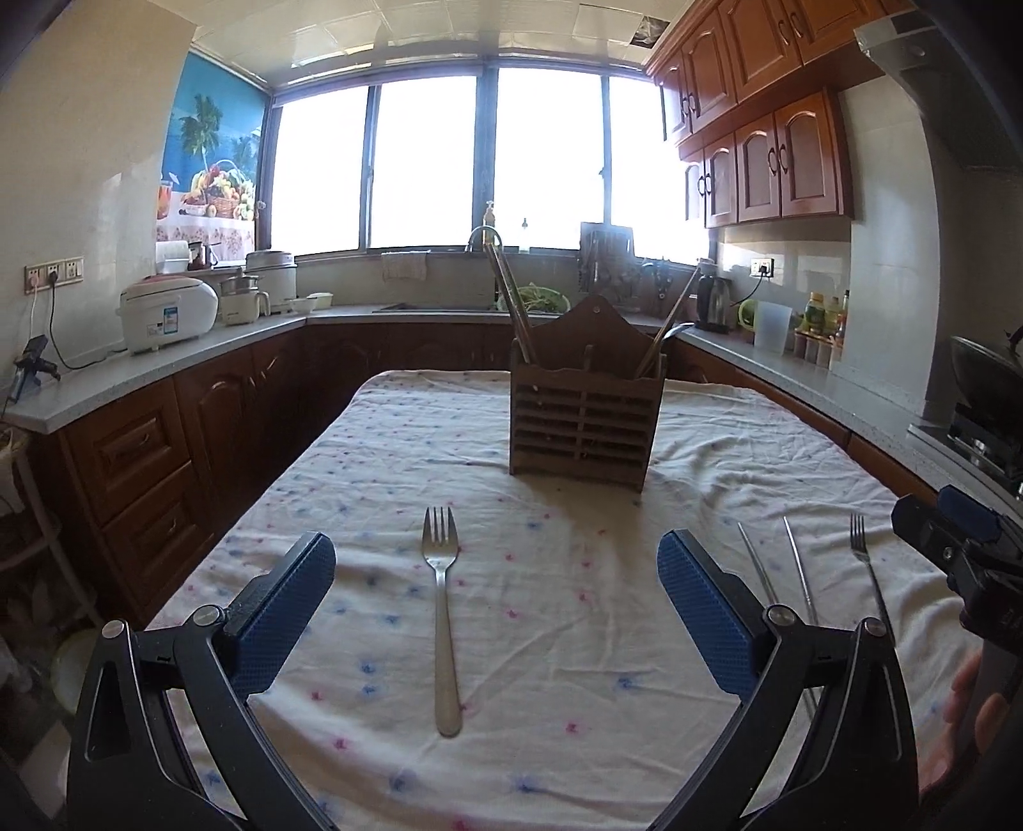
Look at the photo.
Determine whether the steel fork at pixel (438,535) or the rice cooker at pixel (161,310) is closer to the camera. It's the steel fork.
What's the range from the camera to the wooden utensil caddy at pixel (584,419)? Roughly 37.3 cm from the viewpoint.
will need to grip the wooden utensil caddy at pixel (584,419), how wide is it Close to 14.4 cm.
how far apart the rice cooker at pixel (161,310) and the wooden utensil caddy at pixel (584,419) Looks like 120.7 cm.
